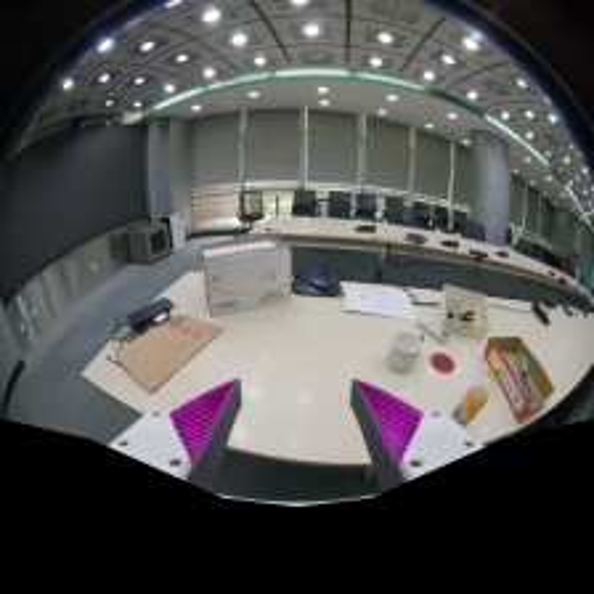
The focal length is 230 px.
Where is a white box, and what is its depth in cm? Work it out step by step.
Location: (245, 274)
Edges: (204, 282), (291, 271)
Span in the image = sqrt((291 - 204)**2 + (282 - 271)**2) = 88 px
True span ~ 31.6 cm
Distance from the camera = focal length * true span / span in the image = 230 * 31.6 / 88 = 82.6 cm
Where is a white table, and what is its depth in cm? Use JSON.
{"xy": [293, 359], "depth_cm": 64.0}
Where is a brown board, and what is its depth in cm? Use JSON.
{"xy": [165, 348], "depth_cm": 63.6}
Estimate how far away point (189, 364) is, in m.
0.600
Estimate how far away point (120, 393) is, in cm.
45.9
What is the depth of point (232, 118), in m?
4.006
